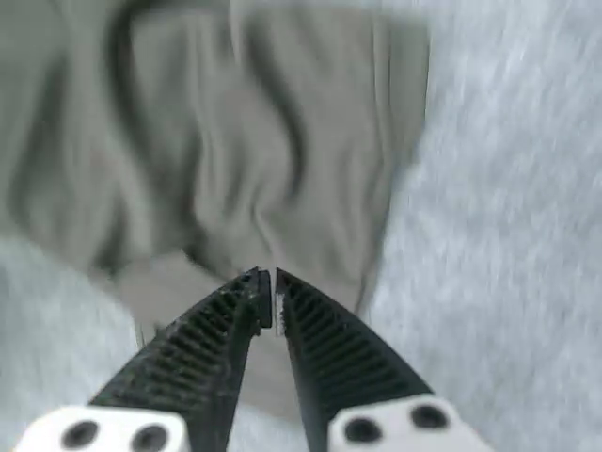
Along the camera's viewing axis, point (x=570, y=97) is 203 mm out.
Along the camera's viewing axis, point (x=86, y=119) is 204 mm out.
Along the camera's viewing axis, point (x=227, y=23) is 195 mm out.
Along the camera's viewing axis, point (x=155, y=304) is 228 mm out.
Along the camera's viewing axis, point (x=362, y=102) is 205 mm out.
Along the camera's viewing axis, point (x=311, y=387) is 89 mm out.
